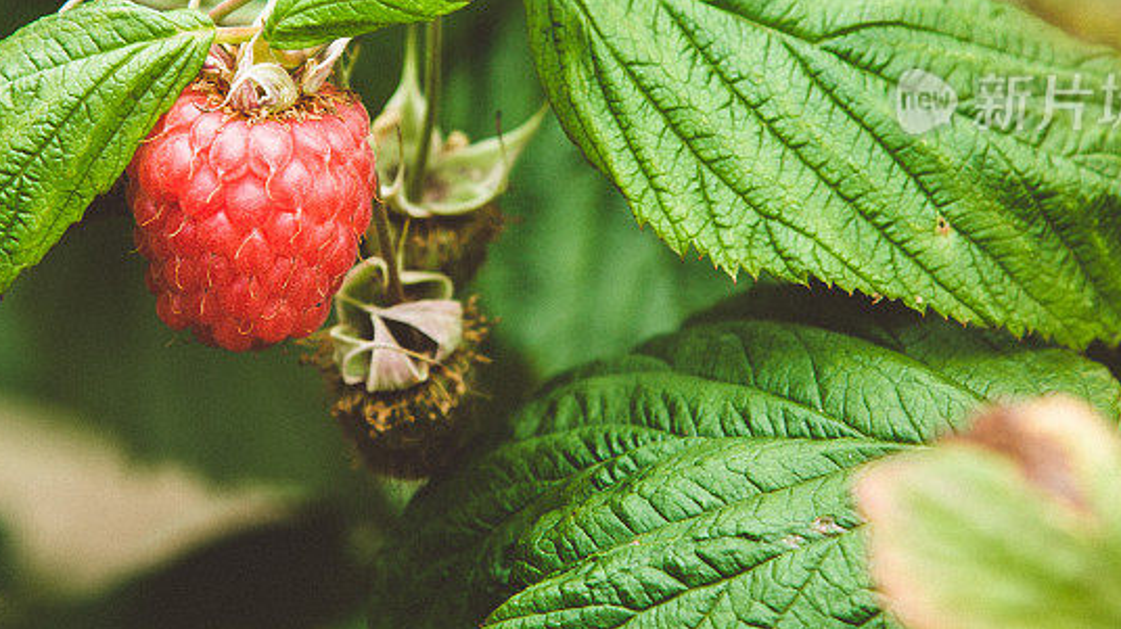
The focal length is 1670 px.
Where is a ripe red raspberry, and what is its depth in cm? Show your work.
Pixel: (252, 214)
Edges: (182, 329), (327, 86)
Size in the image = sqrt((327 - 182)**2 + (329 - 86)**2) = 283 px
Physical size ~ 2.0 cm
Depth = focal length * physical size / size in the image = 1670 * 2.0 / 283 = 11.8 cm
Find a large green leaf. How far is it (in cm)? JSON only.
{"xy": [891, 136], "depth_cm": 12.9}
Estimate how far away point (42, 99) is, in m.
0.115
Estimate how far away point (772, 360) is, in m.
0.133
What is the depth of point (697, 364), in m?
0.137
